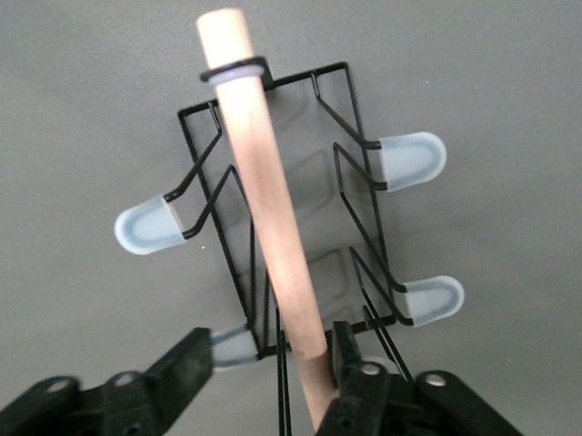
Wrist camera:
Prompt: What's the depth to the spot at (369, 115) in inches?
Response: about 10.7 in

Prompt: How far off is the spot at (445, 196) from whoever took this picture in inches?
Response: about 11.5 in

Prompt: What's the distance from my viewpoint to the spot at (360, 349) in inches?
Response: about 13.1 in

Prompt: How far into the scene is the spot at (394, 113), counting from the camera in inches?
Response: about 10.7 in

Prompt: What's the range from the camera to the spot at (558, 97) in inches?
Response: about 10.7 in

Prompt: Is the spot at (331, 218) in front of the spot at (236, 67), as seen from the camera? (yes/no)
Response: no

